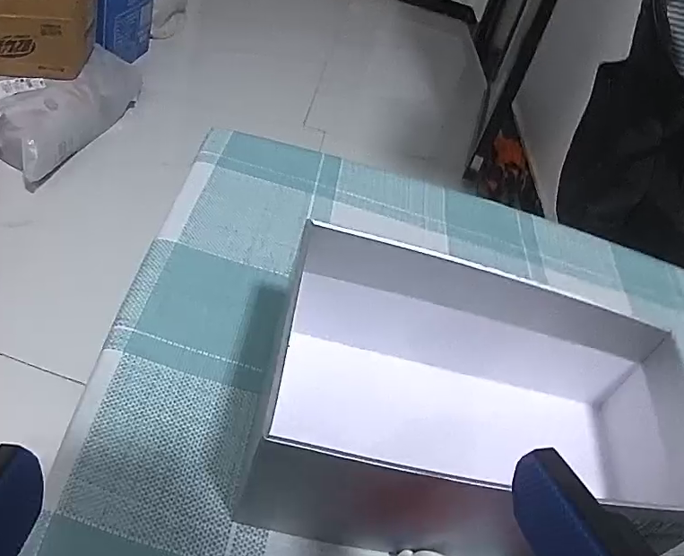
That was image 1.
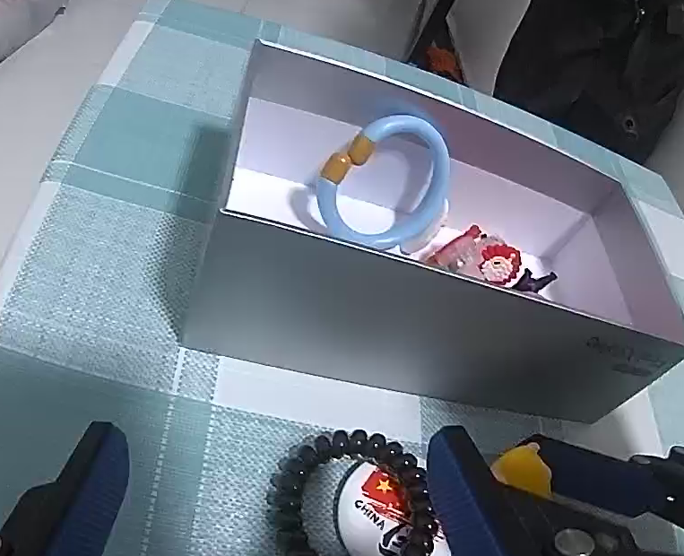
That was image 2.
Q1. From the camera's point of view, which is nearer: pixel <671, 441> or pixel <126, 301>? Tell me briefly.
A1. Pixel <126, 301>, I think.

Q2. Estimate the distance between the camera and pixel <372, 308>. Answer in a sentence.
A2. It's roughly 6.2 inches from the lens.

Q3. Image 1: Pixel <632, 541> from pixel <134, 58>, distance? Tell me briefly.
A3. Roughly 57.5 inches.

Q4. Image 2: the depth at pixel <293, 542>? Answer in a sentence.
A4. Its depth is about 5.7 inches.

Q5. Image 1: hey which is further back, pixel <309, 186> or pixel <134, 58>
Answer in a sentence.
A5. It's pixel <134, 58>.

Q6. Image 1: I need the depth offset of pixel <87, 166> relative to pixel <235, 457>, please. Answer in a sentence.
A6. It's 29.5 inches deeper.

